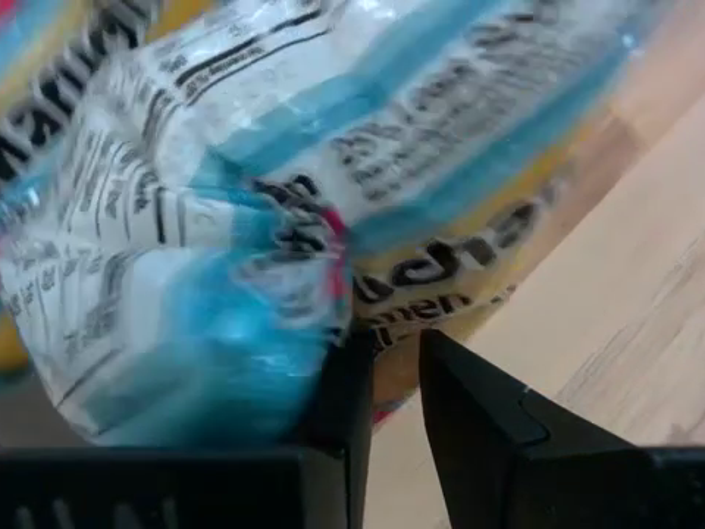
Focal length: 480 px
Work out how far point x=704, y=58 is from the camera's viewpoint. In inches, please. 9.1 in
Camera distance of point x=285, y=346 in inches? 2.8 in
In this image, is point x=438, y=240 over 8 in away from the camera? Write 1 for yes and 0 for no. 0
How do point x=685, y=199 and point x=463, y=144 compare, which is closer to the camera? point x=463, y=144
